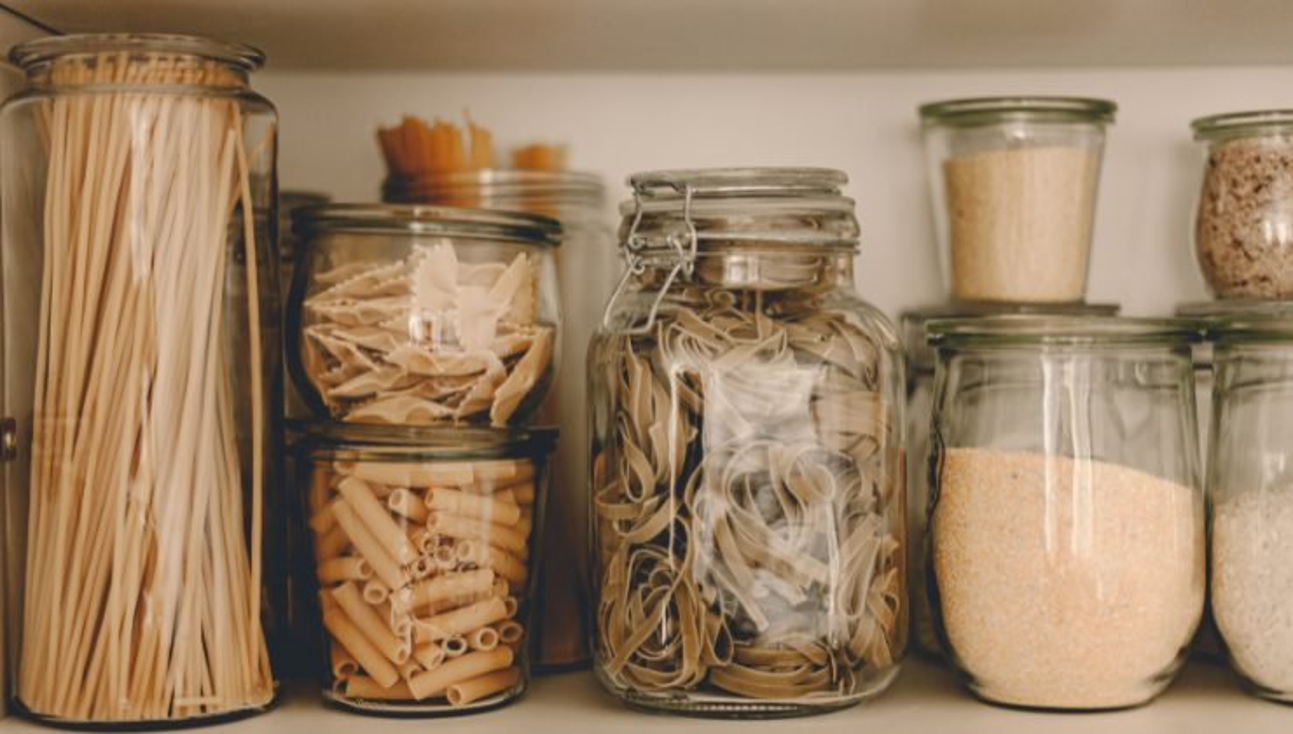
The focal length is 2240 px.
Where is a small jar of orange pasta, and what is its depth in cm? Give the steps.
Pixel: (423, 563)
Edge pixels: (423, 430), (423, 713)
Size in the image = 713 - 430 = 283 px
Physical size ≈ 10.6 cm
Distance from the camera = focal length * physical size / size in the image = 2240 * 10.6 / 283 = 83.9 cm
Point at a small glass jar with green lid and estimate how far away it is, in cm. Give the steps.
Pixel: (1064, 505)
Edge pixels: (1061, 317), (1068, 708)
Size in the image = sqrt((1068 - 1061)^2 + (708 - 317)^2) = 391 px
Physical size ≈ 14.9 cm
Distance from the camera = focal length * physical size / size in the image = 2240 * 14.9 / 391 = 85.4 cm
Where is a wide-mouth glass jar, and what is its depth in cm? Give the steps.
Pixel: (746, 451)
Edge pixels: (736, 173), (752, 713)
Size in the image = sqrt((752 - 736)^2 + (713 - 173)^2) = 540 px
Physical size ≈ 20.4 cm
Distance from the camera = focal length * physical size / size in the image = 2240 * 20.4 / 540 = 84.6 cm
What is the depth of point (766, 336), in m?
0.844
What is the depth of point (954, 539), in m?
0.860
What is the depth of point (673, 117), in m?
1.017
